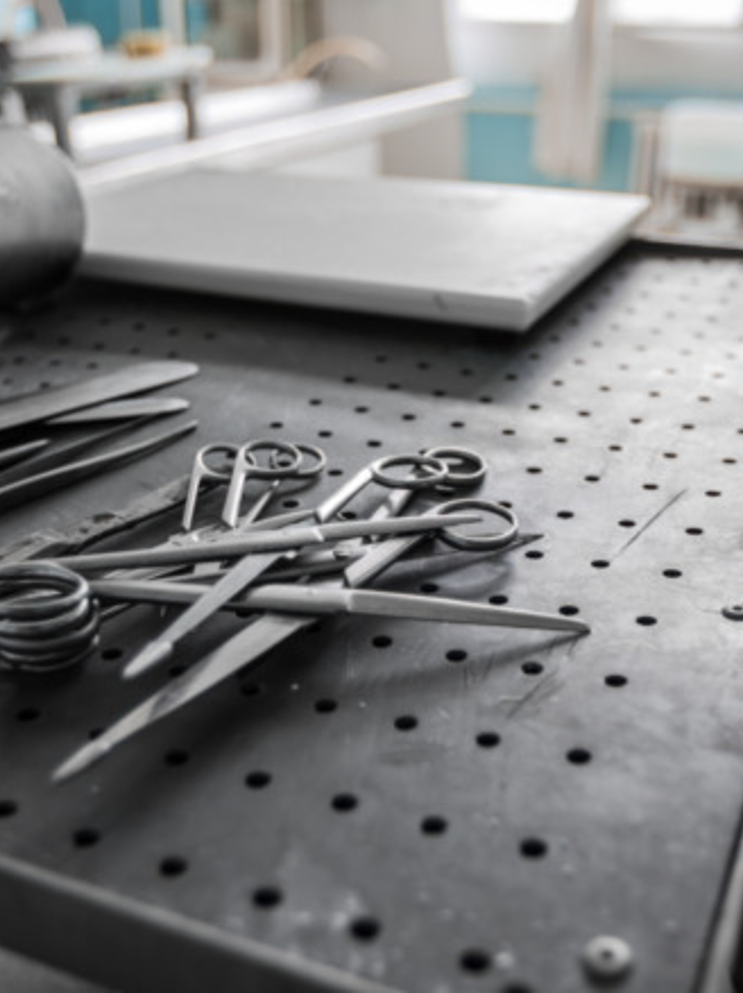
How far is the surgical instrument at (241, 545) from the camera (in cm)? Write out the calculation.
Opposite edges: (69, 569), (479, 515)
Real size ≈ 21.4 cm
Size in the image = √((479 − 69)² + (569 − 515)²) = 414 px
Focal length ≈ 1150 px
Distance from the camera = focal length × real size / size in the image = 1150 × 21.4 / 414 = 59.4 cm
